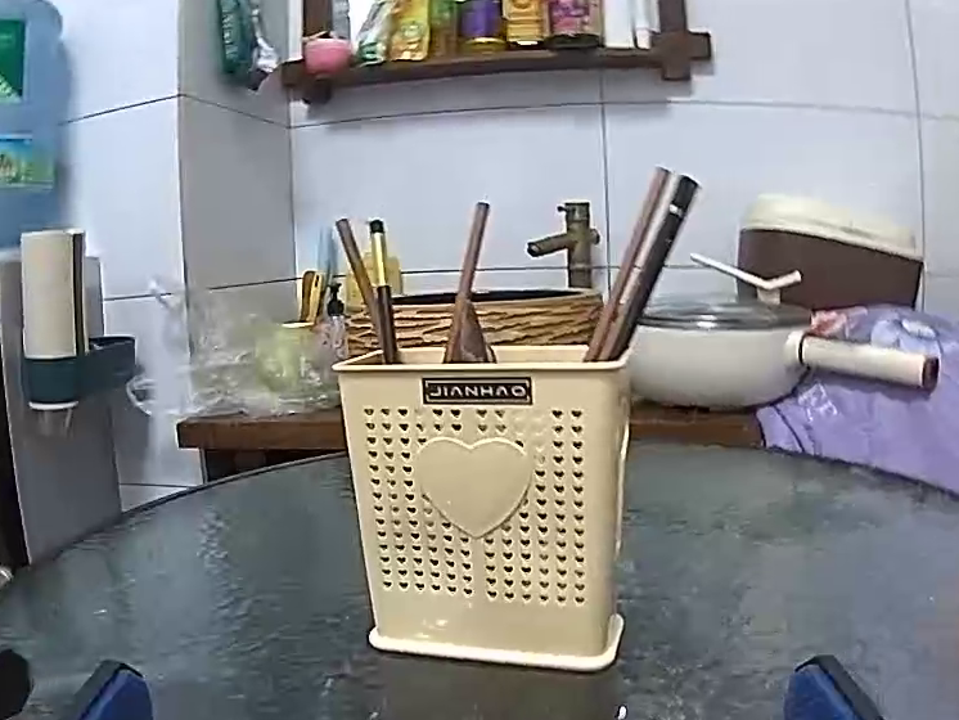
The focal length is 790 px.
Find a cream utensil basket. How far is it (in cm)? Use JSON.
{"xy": [489, 471], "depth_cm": 37.6}
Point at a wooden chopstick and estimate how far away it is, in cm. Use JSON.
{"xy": [653, 198], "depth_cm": 40.2}
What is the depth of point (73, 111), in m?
1.081
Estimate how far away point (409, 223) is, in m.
1.427
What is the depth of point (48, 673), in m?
0.389
